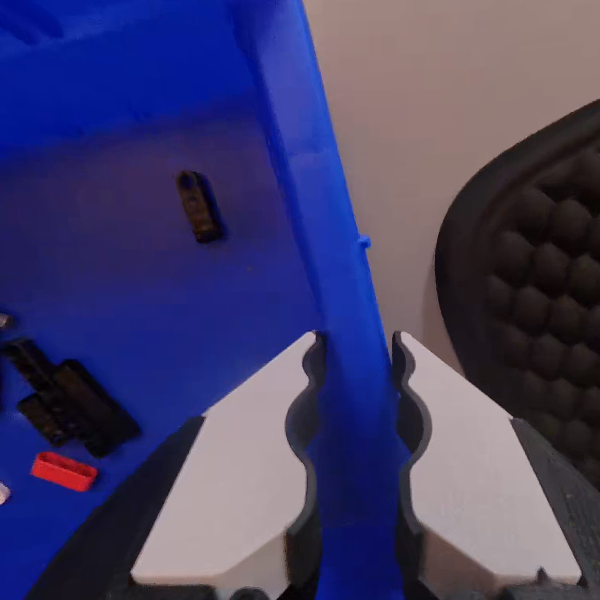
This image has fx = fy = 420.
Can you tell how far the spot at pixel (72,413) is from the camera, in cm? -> It's roughly 17.8 centimetres from the lens.
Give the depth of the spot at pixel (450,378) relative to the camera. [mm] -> About 102 millimetres.
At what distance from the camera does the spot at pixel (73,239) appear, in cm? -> Maybe 17.2 centimetres.
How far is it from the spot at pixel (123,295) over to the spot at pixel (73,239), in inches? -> They're about 1.0 inches apart.
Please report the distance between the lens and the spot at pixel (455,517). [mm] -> It's roughly 63 millimetres from the lens.
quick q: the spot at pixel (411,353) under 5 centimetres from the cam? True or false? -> False
